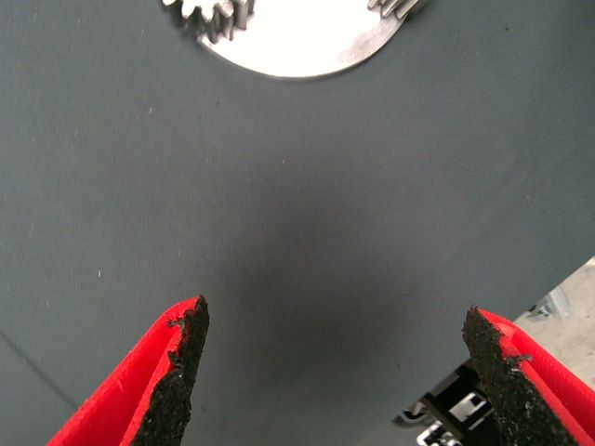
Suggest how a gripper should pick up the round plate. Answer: Grip it by its outer rim, keeping it level.
How much is the distance from the disc @ (297, 42) to the spot at pixel (195, 130)? No need to be exact. Answer in a sentence. Answer: The vector from the disc @ (297, 42) to the spot at pixel (195, 130) has a length of 65 mm.
Which one is closer to the lens, the spot at pixel (469, 291) or the disc @ (297, 42), in this image? Answer in a sentence. Answer: In this photo, of the spot at pixel (469, 291) and the disc @ (297, 42), the one closer to the camera is the disc @ (297, 42).
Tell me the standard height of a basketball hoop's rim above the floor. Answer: A standard basketball rim is 10 feet, or about 3.05 metres, above the floor.
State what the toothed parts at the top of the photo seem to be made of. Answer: They seem to be made of metal.
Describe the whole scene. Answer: A dark grey surface fills most of the view, with a shiny round plate and toothed gears partly visible at the top edge. Two red gripper fingers with rough black tips reach in from the lower corners. Some black and silver hardware and a paler surface can be seen at the lower right.
